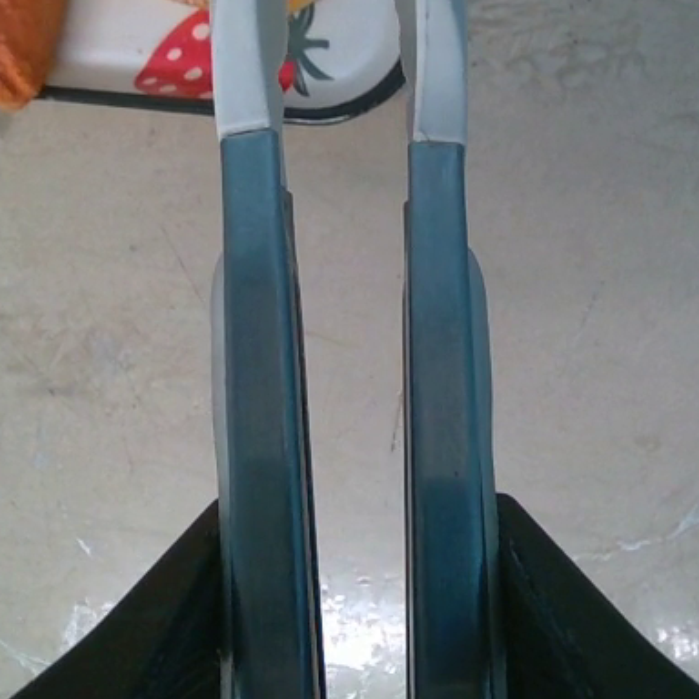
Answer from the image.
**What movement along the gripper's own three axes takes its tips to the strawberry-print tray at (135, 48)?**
left by 10.3 cm, then up by 2.1 cm, then forward by 26.6 cm

